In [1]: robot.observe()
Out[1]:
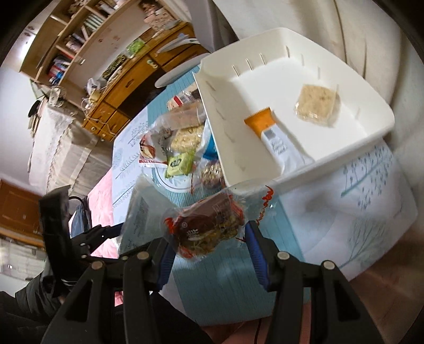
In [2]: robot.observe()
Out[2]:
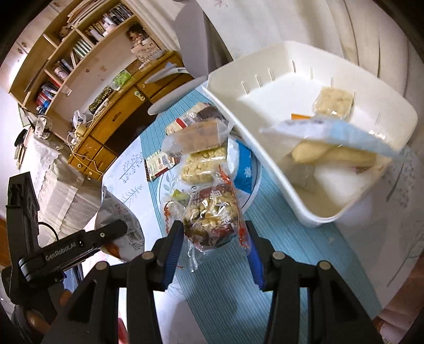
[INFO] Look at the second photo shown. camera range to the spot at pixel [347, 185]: 16.1cm
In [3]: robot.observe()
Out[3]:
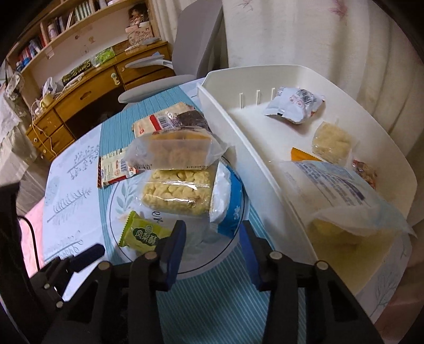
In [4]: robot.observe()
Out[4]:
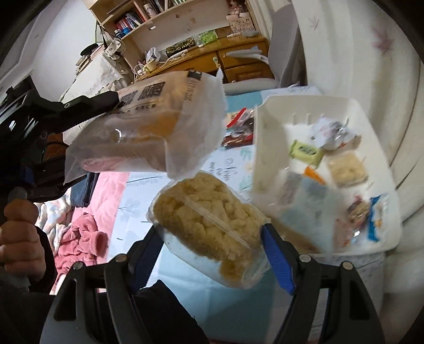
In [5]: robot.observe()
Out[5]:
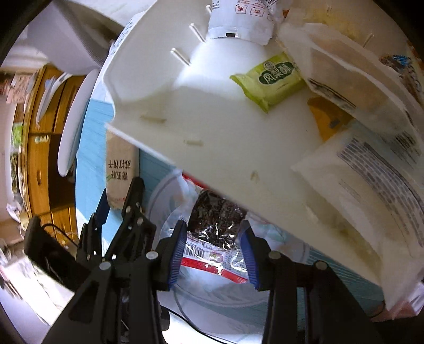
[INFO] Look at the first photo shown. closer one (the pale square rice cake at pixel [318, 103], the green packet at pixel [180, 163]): The pale square rice cake
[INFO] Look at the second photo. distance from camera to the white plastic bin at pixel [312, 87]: 25.1cm
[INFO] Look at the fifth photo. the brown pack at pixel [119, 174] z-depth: 18.6cm
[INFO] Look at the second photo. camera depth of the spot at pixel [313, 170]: 19.1cm
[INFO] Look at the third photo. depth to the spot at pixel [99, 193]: 22.2cm
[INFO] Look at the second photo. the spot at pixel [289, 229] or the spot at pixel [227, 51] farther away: The spot at pixel [227, 51]
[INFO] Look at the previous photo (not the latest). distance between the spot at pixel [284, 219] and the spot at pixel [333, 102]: 30.7cm
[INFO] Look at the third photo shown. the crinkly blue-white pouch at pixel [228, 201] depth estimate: 15.5cm
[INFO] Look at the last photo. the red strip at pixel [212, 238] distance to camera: 11.1cm
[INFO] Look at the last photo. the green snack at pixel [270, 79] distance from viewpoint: 11.9cm
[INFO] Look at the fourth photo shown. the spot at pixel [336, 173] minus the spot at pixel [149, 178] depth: -20.7cm
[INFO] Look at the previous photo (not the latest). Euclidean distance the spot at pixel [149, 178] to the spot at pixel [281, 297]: 43.1cm
